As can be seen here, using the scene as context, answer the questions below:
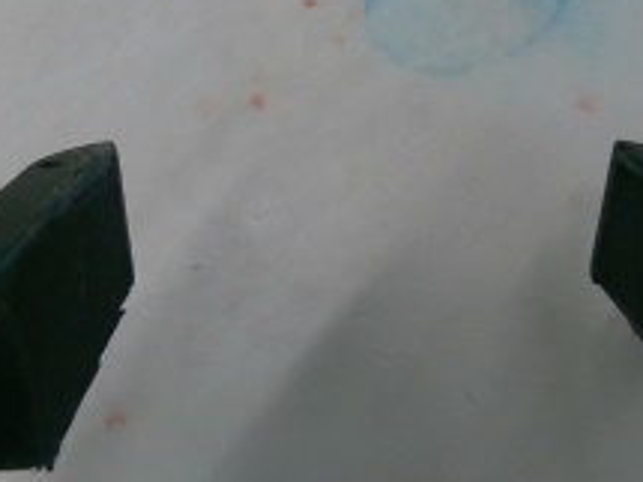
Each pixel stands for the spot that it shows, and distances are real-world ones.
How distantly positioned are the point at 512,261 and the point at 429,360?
0.023 m

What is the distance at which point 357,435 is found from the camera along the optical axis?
11.3cm

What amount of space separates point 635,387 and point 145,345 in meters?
0.091

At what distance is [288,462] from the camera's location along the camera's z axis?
115 millimetres

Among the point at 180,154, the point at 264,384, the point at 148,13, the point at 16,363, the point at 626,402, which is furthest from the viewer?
the point at 148,13

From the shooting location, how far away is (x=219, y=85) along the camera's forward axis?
156 millimetres

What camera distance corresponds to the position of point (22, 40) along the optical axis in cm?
18.8

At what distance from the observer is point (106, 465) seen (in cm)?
12.6

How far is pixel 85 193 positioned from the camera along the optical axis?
0.092 meters

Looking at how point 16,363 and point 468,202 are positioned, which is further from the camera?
point 468,202

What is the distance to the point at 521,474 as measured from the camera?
0.103 m

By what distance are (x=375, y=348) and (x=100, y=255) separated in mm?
51

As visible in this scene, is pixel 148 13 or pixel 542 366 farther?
pixel 148 13

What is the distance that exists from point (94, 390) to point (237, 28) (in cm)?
9.2

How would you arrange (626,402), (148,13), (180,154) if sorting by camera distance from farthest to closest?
1. (148,13)
2. (180,154)
3. (626,402)

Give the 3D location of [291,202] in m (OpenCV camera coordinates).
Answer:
(-0.006, -0.008, 0.136)

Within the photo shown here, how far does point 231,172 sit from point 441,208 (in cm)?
4.8

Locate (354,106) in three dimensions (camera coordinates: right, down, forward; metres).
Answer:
(0.007, -0.029, 0.141)

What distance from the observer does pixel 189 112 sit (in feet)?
0.511

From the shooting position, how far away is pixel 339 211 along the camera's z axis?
0.132 metres

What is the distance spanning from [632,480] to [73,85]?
0.514ft

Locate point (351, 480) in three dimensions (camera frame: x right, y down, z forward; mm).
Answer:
(5, 40, 110)

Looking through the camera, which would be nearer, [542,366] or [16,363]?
[16,363]
